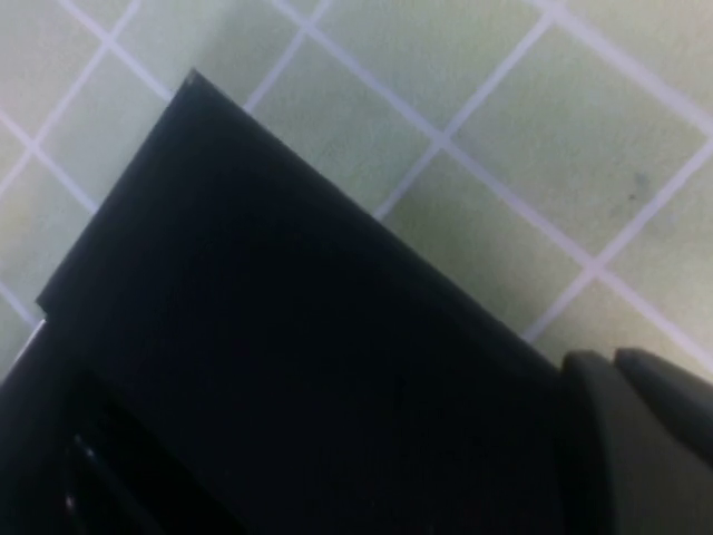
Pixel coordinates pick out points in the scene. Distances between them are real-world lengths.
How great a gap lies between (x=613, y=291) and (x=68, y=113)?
0.585 ft

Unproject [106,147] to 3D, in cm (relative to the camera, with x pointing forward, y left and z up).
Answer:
(22.0, 8.0, 4.3)

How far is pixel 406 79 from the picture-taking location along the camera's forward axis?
0.190 metres

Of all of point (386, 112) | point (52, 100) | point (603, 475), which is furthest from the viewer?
point (52, 100)

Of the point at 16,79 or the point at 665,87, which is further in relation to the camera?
the point at 16,79

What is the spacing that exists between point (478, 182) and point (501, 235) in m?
0.016

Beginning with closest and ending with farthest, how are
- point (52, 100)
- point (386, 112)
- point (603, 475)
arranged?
point (603, 475), point (386, 112), point (52, 100)

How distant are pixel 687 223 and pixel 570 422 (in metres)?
0.083

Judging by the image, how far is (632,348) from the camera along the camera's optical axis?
16.5cm

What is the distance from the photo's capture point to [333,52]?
196mm

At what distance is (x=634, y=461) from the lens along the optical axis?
3.33 inches

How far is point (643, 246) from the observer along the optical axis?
0.554 feet

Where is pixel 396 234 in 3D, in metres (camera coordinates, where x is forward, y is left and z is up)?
(0.189, -0.012, 0.013)

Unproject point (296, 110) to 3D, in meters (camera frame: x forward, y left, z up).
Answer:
(0.200, 0.017, 0.050)

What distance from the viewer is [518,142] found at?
0.588ft

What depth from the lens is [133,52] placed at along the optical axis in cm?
21.8

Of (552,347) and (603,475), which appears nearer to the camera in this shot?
(603,475)

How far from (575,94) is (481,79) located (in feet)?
0.081

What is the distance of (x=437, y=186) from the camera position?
186 mm

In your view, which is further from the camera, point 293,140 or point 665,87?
point 293,140

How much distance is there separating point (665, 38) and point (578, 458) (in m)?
0.118

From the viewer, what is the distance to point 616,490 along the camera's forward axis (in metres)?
0.079

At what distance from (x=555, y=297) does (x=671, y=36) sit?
0.231 ft
